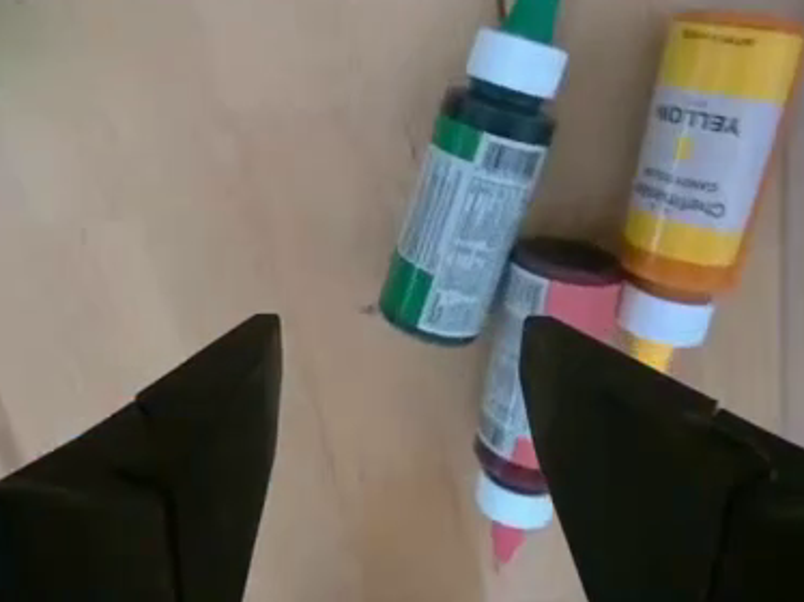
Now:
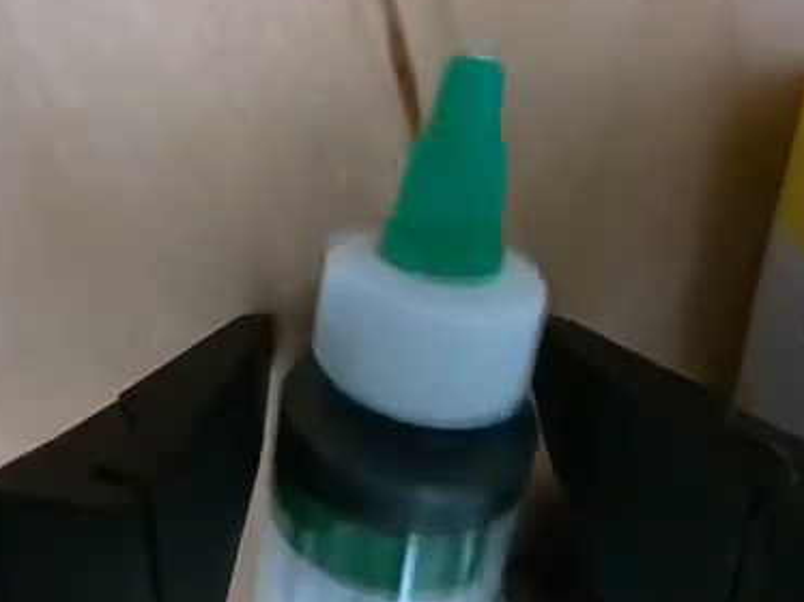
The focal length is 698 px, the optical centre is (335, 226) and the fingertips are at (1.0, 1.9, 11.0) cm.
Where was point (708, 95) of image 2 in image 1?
[637, 34]
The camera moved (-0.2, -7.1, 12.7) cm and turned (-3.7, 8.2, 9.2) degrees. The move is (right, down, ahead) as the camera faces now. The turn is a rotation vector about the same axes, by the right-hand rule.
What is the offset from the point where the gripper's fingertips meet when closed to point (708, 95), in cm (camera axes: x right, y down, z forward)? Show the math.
Same point in image 1: (637, 34)
Lens distortion: small
Without the rotation = (637, 34) rotated by (3.7, -8.2, -9.2) degrees = (494, -42)
Disparity in x = 494 - 708 = -214 px
Pixels from centre = 494 - 335 = 159 px
Depth = (focal length * move right - pixels from centre * move ahead) / disparity = (698 * (-0.2) - 159 * 12.7) / (-214) = (-139.6 - 2019.3) / (-214) = -2158.9 / (-214) = 10.1 cm
Right of the camera = (x - centre x) * depth / focal length = (708 - 335) * 10.1 / 698 = 5.4 cm
Down from the camera = (y - centre y) * depth / focal length = (95 - 226) * 10.1 / 698 = -1.9 cm
Offset = (right, down, depth) - fingertips = (5.4, -1.9, 10.1) - (1.0, 1.9, 11.0) = (4.4, -3.8, -0.9) cm
Would closing now pinch that exact spot? no
